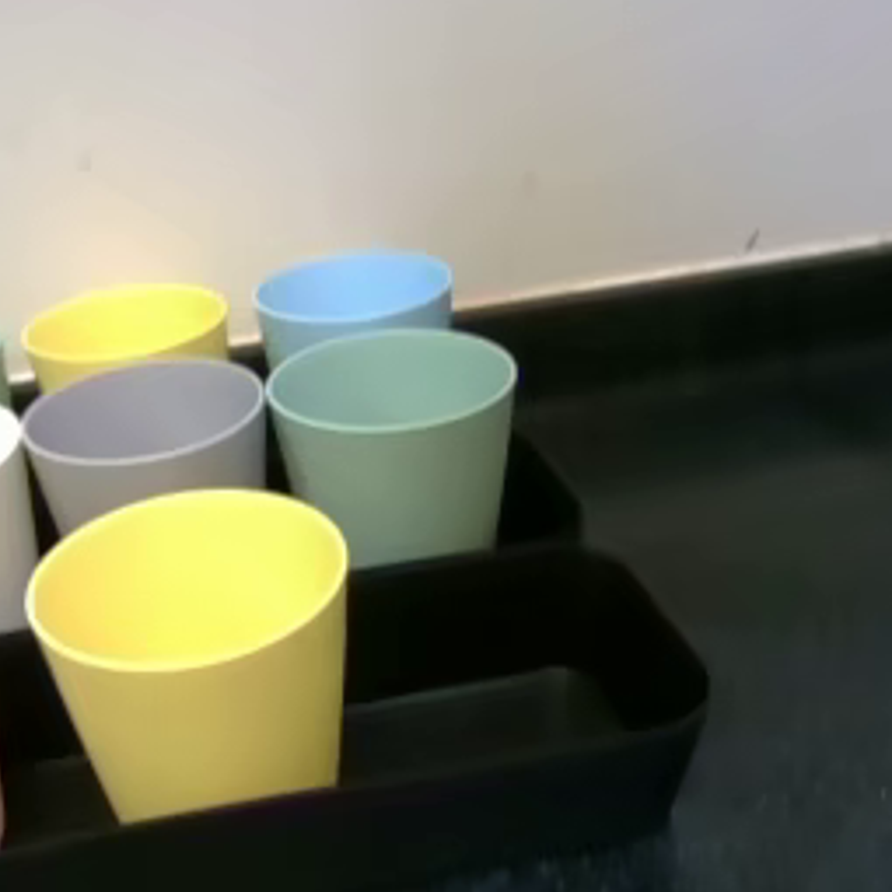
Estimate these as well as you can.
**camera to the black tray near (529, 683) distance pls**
I'd estimate 36.2 centimeters.

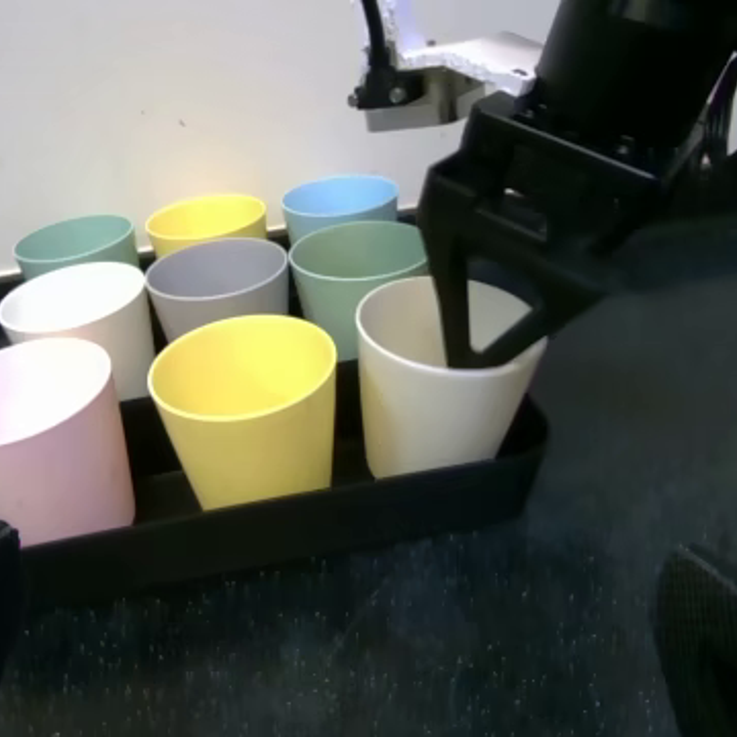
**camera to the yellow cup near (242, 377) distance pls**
I'd estimate 31.8 centimeters.

